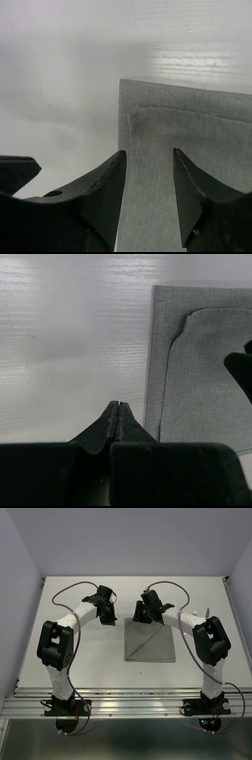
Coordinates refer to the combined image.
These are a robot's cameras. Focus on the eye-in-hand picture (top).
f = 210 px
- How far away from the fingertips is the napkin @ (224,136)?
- The napkin @ (224,136) is 0.065 m away.
